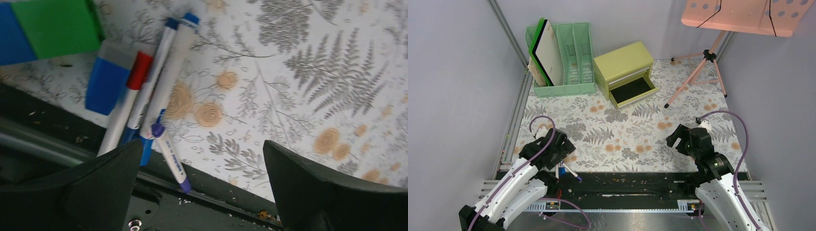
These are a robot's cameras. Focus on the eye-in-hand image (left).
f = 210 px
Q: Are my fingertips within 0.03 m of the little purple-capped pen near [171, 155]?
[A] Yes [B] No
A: B
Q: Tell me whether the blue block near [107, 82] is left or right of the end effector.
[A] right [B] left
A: B
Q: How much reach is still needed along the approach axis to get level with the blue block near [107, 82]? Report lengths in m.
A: 0.022 m.
